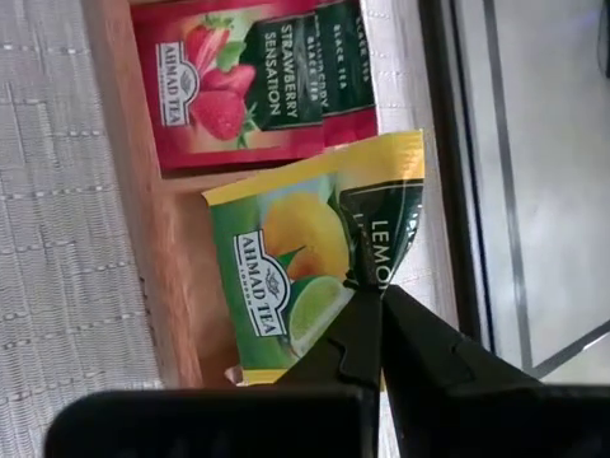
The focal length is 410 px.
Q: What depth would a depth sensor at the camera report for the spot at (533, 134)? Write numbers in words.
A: One hundred sixty-one centimetres.
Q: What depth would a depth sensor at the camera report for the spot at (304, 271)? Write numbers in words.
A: Eleven centimetres.
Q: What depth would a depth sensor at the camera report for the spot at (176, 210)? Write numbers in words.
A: Fifteen centimetres.
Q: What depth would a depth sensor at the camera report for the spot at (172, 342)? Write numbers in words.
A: Fifteen centimetres.
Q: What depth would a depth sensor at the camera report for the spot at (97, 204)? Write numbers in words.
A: Eighteen centimetres.
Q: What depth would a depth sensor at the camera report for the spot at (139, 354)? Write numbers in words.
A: Nineteen centimetres.
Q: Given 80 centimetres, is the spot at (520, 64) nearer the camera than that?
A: No.
